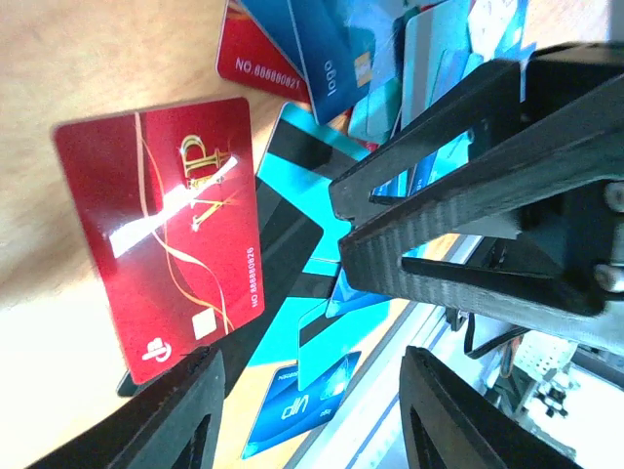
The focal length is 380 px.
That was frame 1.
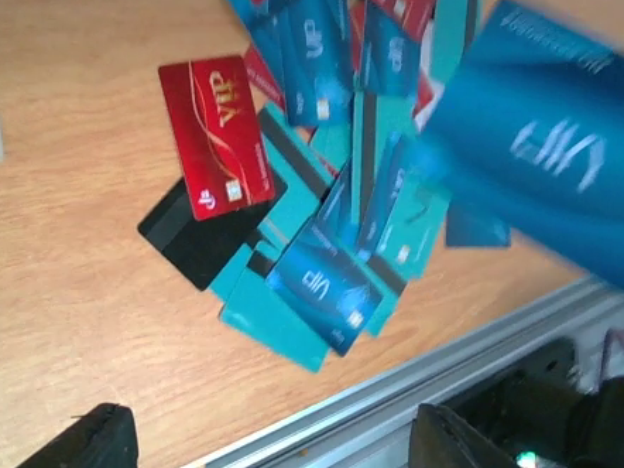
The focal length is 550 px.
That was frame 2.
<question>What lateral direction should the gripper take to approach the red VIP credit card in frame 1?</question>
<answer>left</answer>
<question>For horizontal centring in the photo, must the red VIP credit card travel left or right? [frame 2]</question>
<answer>right</answer>
